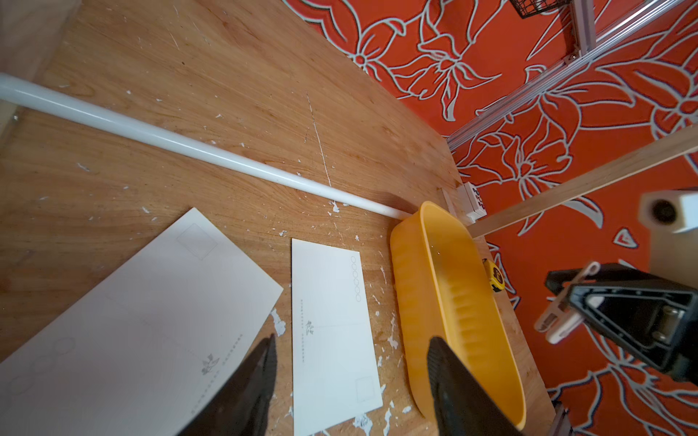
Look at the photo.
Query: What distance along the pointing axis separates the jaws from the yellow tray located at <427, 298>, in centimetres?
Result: Looks like 13 centimetres.
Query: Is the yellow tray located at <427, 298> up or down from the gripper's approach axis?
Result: Move the gripper down.
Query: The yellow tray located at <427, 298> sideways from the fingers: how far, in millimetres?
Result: Maybe 81 millimetres to the right.
